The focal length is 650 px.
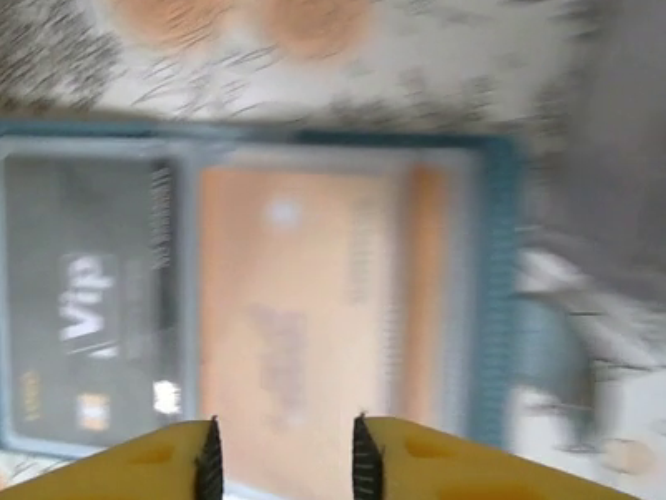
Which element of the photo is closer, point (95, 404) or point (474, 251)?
point (474, 251)

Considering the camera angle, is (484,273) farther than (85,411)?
No

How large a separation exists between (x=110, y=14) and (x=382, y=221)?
0.10 metres

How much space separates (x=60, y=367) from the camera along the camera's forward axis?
191mm

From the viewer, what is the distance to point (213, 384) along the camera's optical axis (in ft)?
0.59

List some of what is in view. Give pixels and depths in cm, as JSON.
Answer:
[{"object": "orange card", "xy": [318, 301], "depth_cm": 16.7}, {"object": "black card", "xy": [87, 301], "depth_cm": 18.5}, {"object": "card holder", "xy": [243, 301], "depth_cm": 17.3}]

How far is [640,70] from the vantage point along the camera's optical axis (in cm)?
15.1

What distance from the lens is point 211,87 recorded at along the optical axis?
0.576 feet

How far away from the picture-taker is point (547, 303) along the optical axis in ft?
0.55

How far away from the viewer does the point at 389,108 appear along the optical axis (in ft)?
0.55

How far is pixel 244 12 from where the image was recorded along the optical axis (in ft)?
0.56

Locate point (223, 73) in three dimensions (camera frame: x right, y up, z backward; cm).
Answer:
(-3.0, 4.8, -17.4)

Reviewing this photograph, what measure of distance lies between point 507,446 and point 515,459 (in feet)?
0.34

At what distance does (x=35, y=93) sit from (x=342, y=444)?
0.14 m

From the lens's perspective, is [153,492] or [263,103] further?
[263,103]

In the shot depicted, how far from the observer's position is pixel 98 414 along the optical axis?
0.19m

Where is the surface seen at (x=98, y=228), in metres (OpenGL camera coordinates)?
(-0.066, 0.006, -0.179)

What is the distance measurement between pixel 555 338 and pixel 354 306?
5.1cm
